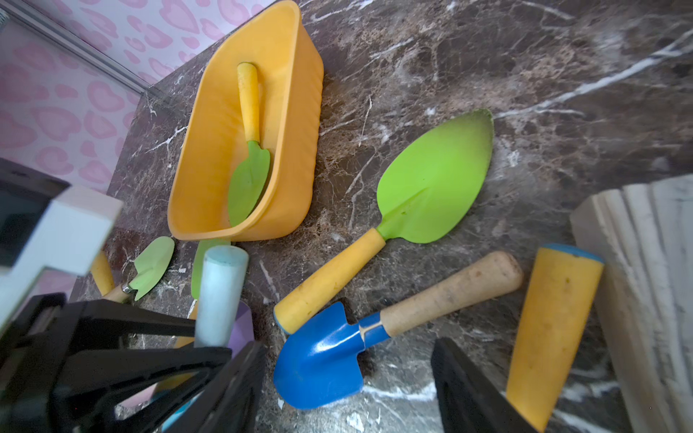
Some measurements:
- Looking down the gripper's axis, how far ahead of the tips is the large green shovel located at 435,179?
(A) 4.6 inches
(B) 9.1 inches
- A
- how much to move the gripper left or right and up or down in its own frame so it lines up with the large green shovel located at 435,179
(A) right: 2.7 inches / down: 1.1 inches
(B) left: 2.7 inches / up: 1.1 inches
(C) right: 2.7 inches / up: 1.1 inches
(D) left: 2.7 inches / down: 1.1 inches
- C
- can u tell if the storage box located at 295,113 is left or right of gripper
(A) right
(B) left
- B
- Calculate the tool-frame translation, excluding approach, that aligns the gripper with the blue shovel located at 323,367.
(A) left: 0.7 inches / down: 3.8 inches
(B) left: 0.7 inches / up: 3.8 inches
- A
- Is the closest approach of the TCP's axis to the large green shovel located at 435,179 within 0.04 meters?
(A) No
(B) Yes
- A
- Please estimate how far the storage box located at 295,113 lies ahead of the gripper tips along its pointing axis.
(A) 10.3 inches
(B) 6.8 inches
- B
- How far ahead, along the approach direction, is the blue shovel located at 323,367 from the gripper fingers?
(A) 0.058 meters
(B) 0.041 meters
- A
